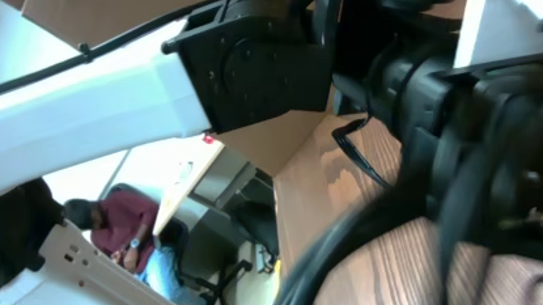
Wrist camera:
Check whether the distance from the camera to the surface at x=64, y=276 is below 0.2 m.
No
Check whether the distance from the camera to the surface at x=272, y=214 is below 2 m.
No
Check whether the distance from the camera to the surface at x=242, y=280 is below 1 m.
No
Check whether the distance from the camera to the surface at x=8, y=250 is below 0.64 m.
Yes
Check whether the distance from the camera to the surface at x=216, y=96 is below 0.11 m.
No
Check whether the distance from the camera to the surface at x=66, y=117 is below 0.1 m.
No
